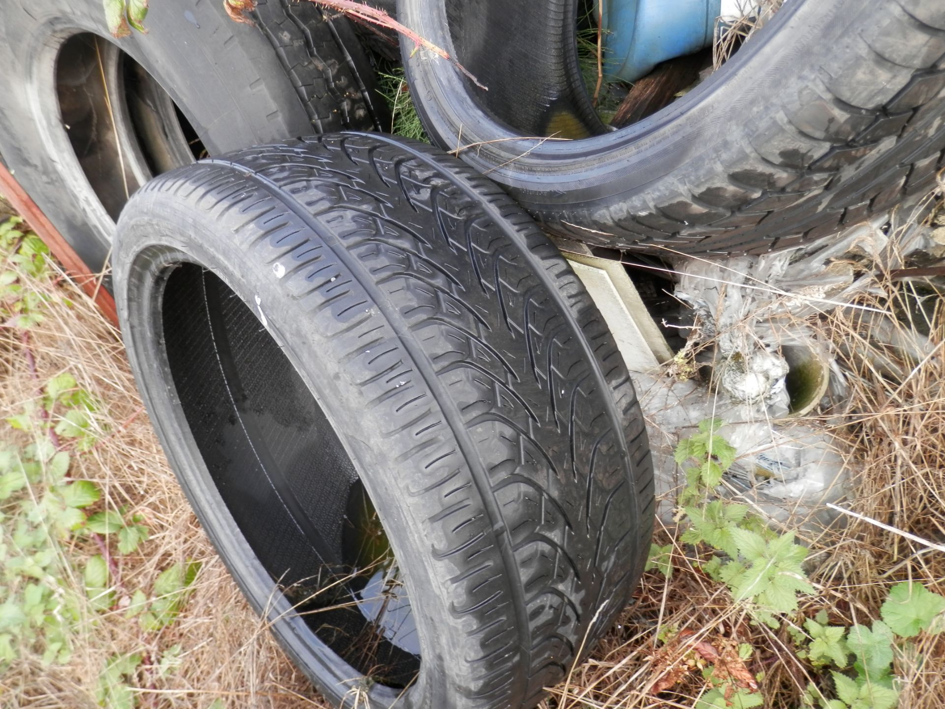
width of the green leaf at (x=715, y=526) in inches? 2.2 inches
